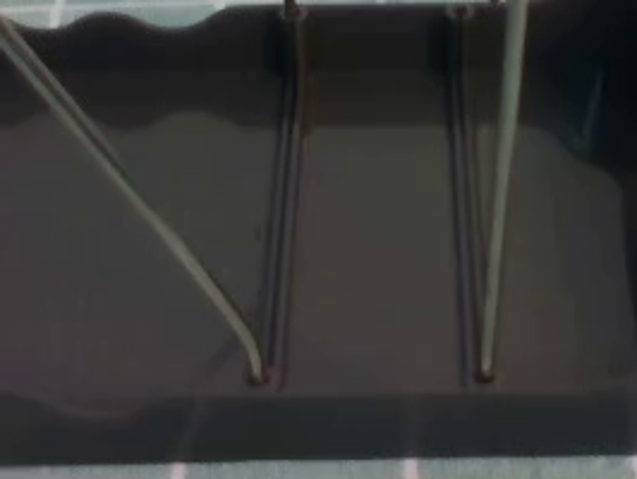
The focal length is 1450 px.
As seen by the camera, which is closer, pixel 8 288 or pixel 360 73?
pixel 8 288

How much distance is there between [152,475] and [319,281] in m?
0.069

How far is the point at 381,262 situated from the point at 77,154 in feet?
0.312

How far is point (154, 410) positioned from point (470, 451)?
0.229ft

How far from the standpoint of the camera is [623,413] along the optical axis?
1.042 ft

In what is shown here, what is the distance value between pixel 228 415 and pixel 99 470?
33 millimetres

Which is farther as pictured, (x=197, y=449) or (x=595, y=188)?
(x=595, y=188)

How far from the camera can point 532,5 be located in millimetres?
421

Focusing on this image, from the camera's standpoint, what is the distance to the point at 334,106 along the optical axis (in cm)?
41.9

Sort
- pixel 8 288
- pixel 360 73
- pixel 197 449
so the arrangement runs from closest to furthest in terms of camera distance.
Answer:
pixel 197 449
pixel 8 288
pixel 360 73

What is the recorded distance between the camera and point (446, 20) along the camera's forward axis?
417 mm

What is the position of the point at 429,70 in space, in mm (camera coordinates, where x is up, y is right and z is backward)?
(50, 33, -427)

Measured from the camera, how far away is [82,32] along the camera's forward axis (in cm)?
42.1

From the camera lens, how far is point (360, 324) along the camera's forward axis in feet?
1.174

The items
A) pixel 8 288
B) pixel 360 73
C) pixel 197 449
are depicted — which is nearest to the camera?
pixel 197 449

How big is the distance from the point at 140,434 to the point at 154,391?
0.027 metres

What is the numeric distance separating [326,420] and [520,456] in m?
0.045

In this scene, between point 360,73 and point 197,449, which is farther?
point 360,73

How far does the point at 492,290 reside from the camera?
0.993 ft

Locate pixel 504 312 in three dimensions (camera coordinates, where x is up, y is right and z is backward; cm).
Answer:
(-1.8, 4.6, -36.1)

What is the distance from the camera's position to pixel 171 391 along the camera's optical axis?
34.8cm

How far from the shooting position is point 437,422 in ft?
1.050

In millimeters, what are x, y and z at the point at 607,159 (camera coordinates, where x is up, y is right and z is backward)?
(22, 80, -400)
